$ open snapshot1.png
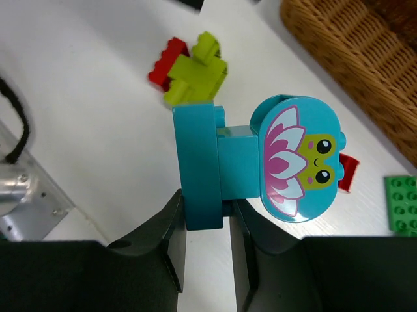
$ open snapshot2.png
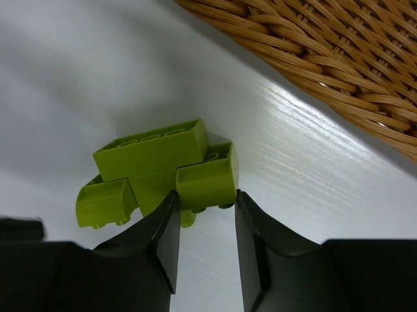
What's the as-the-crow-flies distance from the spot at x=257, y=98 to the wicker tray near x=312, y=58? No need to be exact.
About 6cm apart.
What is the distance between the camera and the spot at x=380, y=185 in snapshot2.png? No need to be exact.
It's roughly 17cm from the lens.
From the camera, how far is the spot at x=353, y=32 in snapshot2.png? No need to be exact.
Estimated at 14cm.
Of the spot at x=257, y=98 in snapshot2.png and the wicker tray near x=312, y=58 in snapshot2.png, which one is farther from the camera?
The spot at x=257, y=98 in snapshot2.png, it's more distant.
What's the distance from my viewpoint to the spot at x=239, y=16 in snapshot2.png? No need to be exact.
Roughly 10cm.
